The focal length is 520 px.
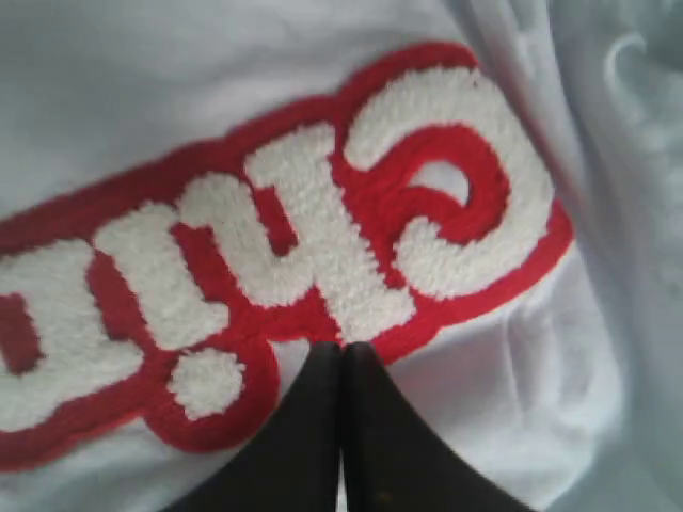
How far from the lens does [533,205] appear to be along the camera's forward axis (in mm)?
185

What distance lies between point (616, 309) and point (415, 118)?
0.097m

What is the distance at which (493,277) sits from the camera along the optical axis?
181 mm

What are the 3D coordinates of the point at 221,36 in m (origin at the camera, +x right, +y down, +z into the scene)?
(-0.038, -0.063, 0.169)

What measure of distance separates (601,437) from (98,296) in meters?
0.172

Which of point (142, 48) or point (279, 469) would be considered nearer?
point (279, 469)

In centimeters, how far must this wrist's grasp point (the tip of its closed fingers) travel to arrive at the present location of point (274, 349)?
5.0

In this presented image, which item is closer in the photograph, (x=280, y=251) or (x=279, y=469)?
(x=279, y=469)

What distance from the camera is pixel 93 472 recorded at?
0.155 meters

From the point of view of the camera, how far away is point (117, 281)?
0.519 ft

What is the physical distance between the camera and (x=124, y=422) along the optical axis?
0.514 ft

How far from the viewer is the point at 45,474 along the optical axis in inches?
5.98

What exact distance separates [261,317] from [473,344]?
0.235 ft

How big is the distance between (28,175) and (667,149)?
0.703 feet

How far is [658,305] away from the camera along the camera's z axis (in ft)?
0.614

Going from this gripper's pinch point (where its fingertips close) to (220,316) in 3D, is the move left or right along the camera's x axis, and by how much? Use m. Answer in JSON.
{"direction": "left", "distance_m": 0.037}

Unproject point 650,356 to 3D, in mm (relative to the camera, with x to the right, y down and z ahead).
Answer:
(108, 43, 185)

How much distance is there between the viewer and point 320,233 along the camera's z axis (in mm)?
171

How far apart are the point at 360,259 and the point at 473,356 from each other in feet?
0.166

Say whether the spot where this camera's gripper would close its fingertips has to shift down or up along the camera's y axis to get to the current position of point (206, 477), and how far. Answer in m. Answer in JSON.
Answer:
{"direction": "down", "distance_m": 0.041}

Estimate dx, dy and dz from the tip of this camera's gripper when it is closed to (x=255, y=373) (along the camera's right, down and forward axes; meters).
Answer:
(-0.026, 0.011, 0.044)

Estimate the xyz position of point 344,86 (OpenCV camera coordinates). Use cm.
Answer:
(0.1, -4.9, 17.6)

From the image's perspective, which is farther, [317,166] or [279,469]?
[317,166]

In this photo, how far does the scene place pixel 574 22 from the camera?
0.191 m

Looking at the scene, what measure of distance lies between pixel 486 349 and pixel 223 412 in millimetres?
88
